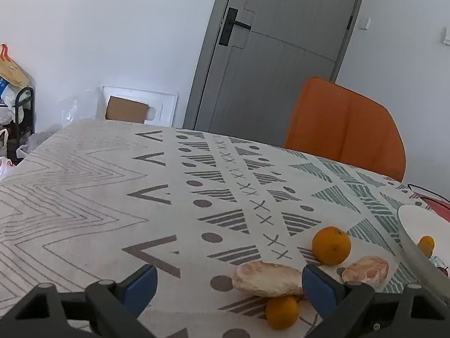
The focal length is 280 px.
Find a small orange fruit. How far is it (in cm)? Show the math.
Location: (331, 245)
Opposite edges: (317, 259), (344, 232)
Size in the image = √((344 - 317)² + (259 - 232)²) = 38 px
Actual size ≈ 3.6 cm
Depth = focal length · actual size / size in the image = 280 · 3.6 / 38 = 26.5 cm
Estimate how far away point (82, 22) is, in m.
1.143
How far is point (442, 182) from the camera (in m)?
0.865
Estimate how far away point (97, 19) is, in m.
1.159
